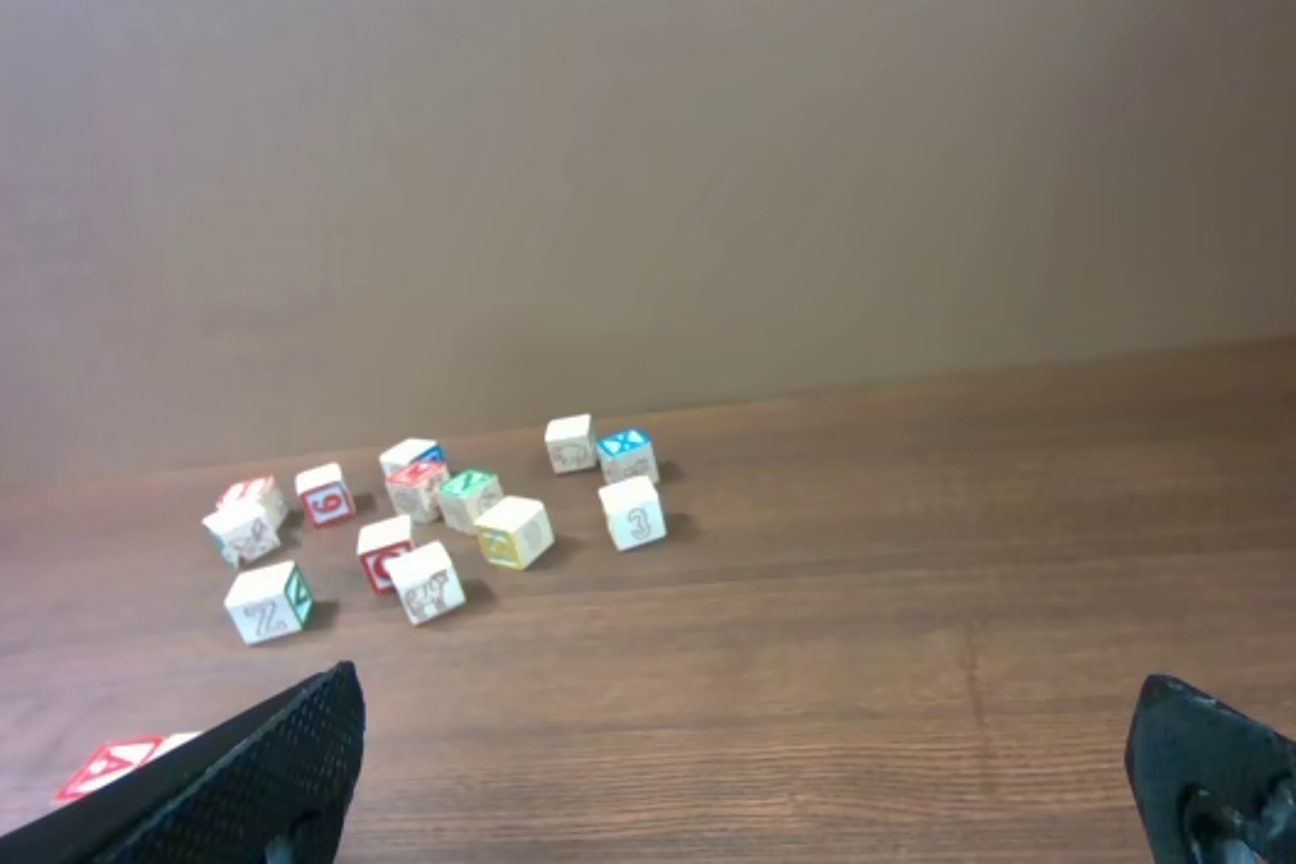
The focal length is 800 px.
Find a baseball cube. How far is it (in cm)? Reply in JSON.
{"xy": [271, 595], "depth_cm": 42.8}
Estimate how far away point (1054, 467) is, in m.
0.489
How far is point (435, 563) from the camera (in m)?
0.433
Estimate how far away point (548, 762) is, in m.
0.334
